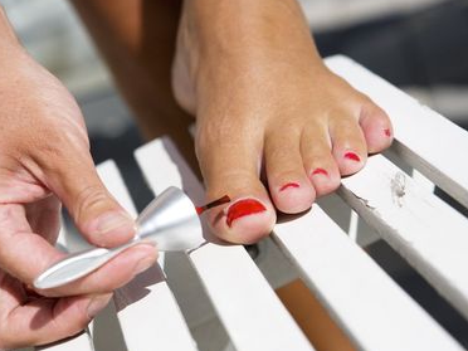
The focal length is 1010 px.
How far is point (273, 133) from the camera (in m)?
0.420
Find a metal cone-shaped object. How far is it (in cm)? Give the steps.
Pixel: (150, 228)
Endpoints: (34, 284), (195, 210)
Apparent span = sqrt((195 - 34)^2 + (284 - 210)^2) = 177 px
Real span ≈ 6.3 cm
Depth = focal length * real span / apparent span = 1010 * 6.3 / 177 = 35.9 cm
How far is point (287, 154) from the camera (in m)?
0.407
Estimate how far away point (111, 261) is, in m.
0.340
